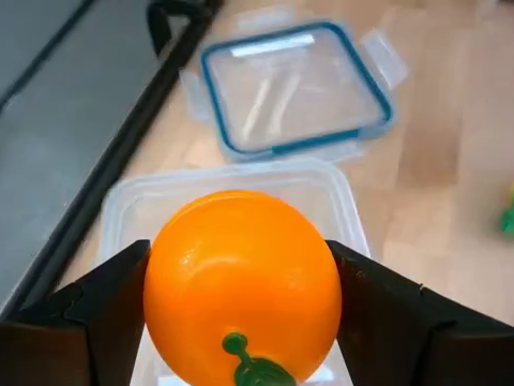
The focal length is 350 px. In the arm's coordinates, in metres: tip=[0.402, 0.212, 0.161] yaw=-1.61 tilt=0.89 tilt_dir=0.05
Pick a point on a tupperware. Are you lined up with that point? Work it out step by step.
Tupperware: at (129, 204)
Where the gripper would land, going straight down: (238, 257)
Error right in the picture ≈ -0.080 m
Error up in the picture ≈ 0.086 m
Picture right, in the arm's axes = (cos(yaw), sin(yaw)) = (cos(-1.61), sin(-1.61)) = (-0.039, -0.999)
Picture up, in the arm's axes = (-sin(yaw), cos(yaw)) = (0.999, -0.039)
Move = error right · picture right + error up · picture up = -0.080 · (-0.039, -0.999) + 0.086 · (0.999, -0.039) = (0.089, 0.077) m
New position = tip + move = (0.402, 0.212) + (0.089, 0.077) = (0.491, 0.289) m
Distance to move = √(0.089² + 0.077²) = 0.118 m
Lined up (within 0.02 m)? 0.118 ≥ 0.02, so no
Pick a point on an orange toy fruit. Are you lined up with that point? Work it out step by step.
Orange toy fruit: at (242, 281)
Where the gripper would land, going straight down: (238, 257)
Error right in the picture ≈ 0.002 m
Error up in the picture ≈ -0.017 m
Picture right, in the arm's axes = (cos(yaw), sin(yaw)) = (cos(-1.61), sin(-1.61)) = (-0.039, -0.999)
Picture up, in the arm's axes = (-sin(yaw), cos(yaw)) = (0.999, -0.039)
Move = error right · picture right + error up · picture up = 0.002 · (-0.039, -0.999) + (-0.017) · (0.999, -0.039) = (-0.017, -0.001) m
New position = tip + move = (0.402, 0.212) + (-0.017, -0.001) = (0.385, 0.211) m
Distance to move = √((-0.017)² + (-0.001)²) = 0.017 m
Lined up (within 0.02 m)? 0.017 < 0.02, so yes
